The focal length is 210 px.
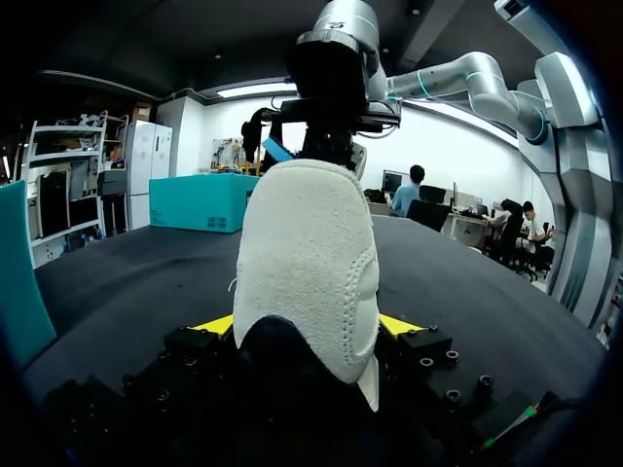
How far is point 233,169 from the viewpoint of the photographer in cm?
317.3

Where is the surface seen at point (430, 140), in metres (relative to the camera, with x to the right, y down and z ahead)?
(2.046, -1.656, 2.753)

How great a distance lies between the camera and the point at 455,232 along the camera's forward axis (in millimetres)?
2574

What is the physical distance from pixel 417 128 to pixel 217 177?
3.508 m

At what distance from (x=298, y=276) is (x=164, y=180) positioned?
0.565 meters

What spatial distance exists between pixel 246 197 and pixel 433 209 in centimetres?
177.6

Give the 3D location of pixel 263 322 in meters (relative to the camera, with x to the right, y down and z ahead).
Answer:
(-0.016, 0.028, 0.064)

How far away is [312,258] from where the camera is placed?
0.067 m

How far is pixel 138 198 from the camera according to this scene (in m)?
2.135

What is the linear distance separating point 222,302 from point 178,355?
0.137 metres

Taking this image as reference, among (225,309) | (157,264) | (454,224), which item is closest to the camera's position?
(225,309)

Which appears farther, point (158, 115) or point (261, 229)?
point (158, 115)

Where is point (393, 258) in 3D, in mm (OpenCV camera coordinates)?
(154, 37, 355)

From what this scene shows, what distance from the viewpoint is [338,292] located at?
0.212ft

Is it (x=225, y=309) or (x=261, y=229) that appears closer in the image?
(x=261, y=229)

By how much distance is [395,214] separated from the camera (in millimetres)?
2292

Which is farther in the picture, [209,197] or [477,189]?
[477,189]

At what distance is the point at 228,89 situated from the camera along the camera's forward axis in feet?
8.229

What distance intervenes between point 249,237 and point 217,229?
1.402 ft

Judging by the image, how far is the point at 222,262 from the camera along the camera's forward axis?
0.287 metres

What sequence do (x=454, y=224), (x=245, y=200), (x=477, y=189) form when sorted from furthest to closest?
1. (x=477, y=189)
2. (x=454, y=224)
3. (x=245, y=200)

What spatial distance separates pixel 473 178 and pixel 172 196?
4199mm

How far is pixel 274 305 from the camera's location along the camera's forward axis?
0.216 ft
